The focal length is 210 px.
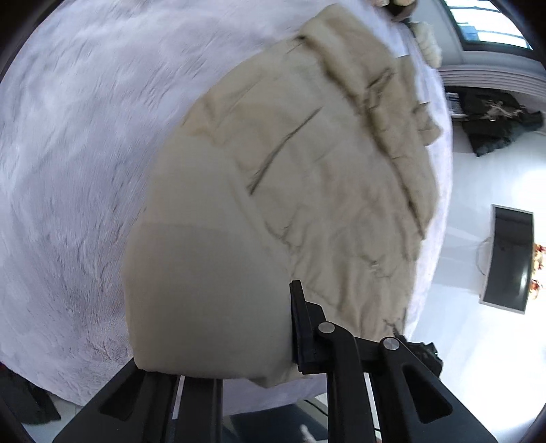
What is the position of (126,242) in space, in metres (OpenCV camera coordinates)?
(-0.101, 0.007, 0.117)

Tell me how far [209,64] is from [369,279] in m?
0.299

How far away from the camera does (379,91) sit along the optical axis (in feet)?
0.751

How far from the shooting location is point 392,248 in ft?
0.971

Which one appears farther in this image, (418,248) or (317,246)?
(418,248)

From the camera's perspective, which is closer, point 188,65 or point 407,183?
point 188,65

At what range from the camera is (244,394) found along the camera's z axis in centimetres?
17.5

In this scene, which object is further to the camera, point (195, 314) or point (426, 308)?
point (426, 308)

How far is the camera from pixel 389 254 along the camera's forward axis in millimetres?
290

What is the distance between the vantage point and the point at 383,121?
0.246m

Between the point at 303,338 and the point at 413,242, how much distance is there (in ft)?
1.401

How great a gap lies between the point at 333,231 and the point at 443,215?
2.592 ft

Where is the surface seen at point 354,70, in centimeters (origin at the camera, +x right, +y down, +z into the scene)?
(10.3, -21.2, 20.1)

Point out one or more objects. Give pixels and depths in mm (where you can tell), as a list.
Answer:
- dark screen (510, 259)
- large beige quilted jacket (307, 177): 173 mm
- pale lilac fleece bed cover (74, 143)

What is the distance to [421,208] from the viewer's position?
0.378m

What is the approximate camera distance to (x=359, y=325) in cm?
24.6

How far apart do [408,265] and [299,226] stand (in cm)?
32.9

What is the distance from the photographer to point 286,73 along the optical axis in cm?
14.9
